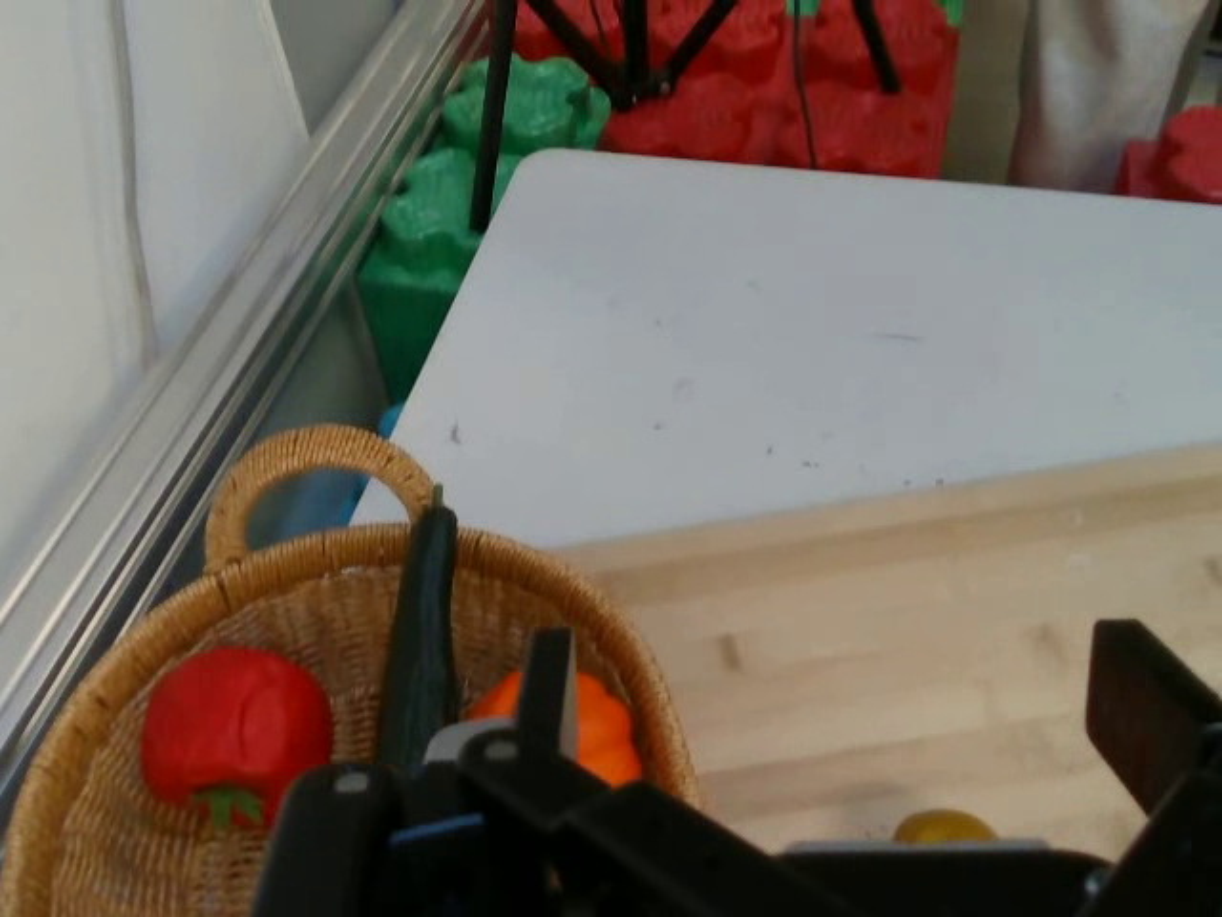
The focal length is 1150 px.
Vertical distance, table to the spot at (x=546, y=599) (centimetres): 6
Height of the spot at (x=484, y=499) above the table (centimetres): 0
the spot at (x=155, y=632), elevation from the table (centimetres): 8
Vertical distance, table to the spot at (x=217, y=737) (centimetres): 8
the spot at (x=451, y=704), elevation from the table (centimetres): 7
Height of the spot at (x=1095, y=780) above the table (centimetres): 0
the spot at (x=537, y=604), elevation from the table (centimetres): 5
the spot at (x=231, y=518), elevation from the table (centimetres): 11
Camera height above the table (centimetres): 48
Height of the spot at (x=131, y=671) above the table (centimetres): 8
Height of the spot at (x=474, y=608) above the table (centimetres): 4
